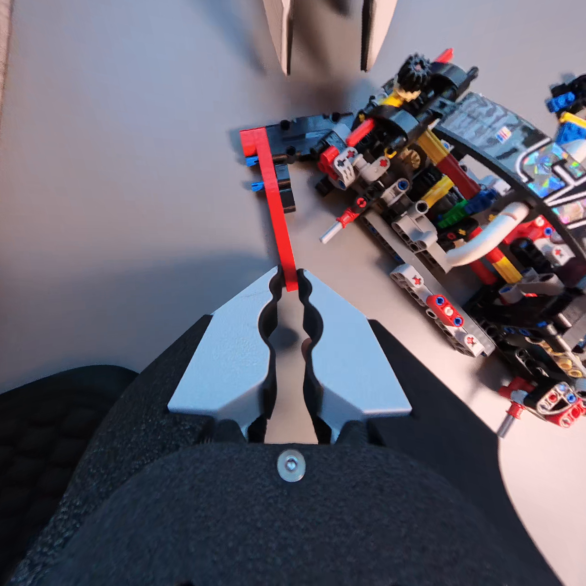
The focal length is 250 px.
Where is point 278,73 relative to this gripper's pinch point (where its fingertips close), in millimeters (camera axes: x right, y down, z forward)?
(-9, -128, 7)

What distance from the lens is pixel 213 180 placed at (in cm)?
15.6

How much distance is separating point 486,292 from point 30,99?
0.994ft

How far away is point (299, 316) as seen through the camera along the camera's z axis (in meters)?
0.158

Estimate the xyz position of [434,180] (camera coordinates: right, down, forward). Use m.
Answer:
(0.080, -0.064, 0.140)

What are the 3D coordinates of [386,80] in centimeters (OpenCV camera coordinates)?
(6.3, -14.3, 16.5)

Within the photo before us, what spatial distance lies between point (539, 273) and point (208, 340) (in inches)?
7.25

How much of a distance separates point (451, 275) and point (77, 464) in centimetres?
24.2

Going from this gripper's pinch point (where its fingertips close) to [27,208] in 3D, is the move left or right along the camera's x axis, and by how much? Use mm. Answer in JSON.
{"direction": "left", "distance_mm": 159}

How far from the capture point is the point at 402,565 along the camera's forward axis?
38 mm

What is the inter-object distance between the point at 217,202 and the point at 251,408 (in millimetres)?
130

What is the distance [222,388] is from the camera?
6.9 cm

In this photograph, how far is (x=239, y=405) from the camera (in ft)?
0.215

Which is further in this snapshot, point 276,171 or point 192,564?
point 276,171

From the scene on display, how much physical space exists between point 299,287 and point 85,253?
133mm

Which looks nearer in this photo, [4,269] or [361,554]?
[361,554]

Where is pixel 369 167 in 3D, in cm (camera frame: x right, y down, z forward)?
(4.2, -6.8, 13.4)

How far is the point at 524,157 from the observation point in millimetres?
97

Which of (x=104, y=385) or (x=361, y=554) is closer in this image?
(x=361, y=554)

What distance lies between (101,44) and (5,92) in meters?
0.064

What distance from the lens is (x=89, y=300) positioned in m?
0.149

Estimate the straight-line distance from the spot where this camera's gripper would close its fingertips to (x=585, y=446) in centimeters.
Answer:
23.5

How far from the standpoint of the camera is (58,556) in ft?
0.135

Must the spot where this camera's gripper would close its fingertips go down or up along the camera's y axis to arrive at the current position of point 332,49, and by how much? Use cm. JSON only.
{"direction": "up", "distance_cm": 14.6}

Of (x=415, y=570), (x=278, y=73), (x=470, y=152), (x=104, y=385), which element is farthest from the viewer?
(x=278, y=73)

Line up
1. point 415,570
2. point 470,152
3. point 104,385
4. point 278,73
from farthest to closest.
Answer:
point 278,73
point 104,385
point 470,152
point 415,570

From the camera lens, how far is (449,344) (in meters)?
0.165
